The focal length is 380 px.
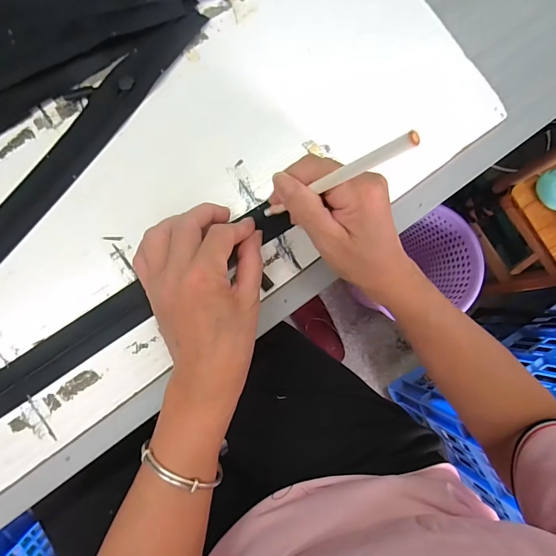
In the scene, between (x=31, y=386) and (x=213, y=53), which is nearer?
(x=31, y=386)

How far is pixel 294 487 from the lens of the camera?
356 mm

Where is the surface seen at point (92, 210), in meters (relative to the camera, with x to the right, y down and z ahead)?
(-0.148, -0.054, 0.301)

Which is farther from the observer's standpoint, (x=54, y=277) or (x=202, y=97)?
(x=202, y=97)

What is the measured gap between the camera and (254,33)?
13.22 inches

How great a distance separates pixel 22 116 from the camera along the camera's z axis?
0.302 metres

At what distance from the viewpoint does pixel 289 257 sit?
1.043ft

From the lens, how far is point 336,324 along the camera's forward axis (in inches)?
41.86

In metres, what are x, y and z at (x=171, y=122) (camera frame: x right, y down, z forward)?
(-0.089, -0.130, 0.315)

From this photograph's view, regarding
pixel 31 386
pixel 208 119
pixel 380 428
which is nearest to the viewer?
pixel 31 386

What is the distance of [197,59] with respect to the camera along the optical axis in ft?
1.068

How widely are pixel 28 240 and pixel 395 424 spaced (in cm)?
39.1

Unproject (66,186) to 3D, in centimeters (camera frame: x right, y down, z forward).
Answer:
(-16.9, -7.3, 30.0)

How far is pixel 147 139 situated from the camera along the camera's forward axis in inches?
12.22

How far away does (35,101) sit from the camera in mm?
304

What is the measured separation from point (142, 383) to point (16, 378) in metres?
0.092

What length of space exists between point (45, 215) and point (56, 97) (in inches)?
3.87

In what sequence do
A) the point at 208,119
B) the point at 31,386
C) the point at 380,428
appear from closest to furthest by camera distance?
the point at 31,386, the point at 208,119, the point at 380,428

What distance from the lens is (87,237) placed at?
0.981 ft

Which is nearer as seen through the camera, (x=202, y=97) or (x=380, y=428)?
(x=202, y=97)

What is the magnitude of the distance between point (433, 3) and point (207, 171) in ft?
0.899

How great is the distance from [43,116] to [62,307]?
155mm

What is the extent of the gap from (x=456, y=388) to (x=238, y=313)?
204mm
